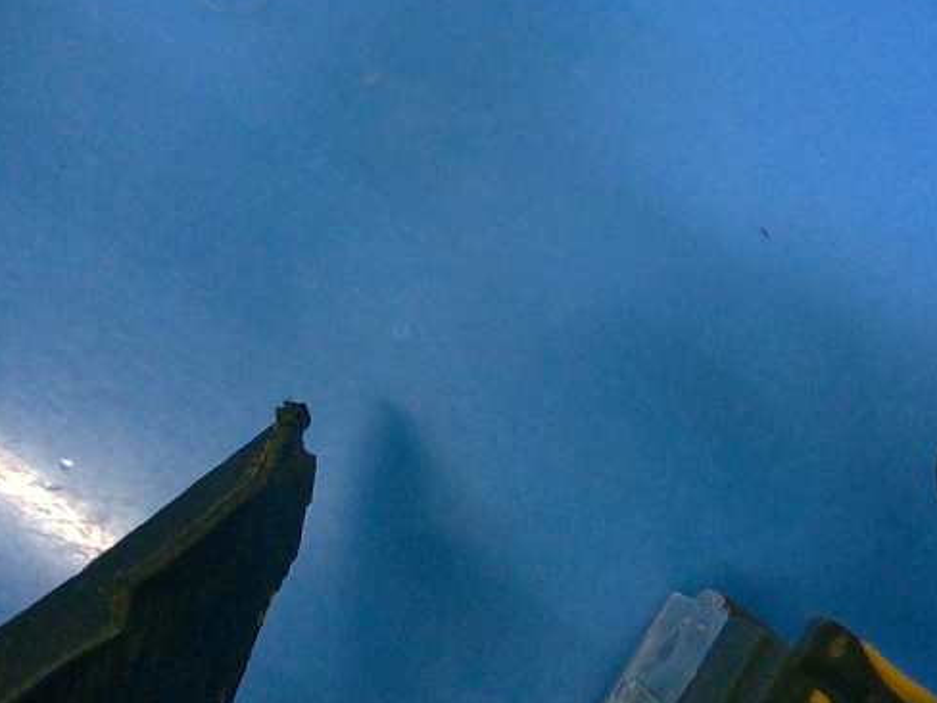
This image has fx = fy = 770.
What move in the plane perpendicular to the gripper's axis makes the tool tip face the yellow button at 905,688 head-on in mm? right 35, down 22
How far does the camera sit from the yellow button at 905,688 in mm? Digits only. 97
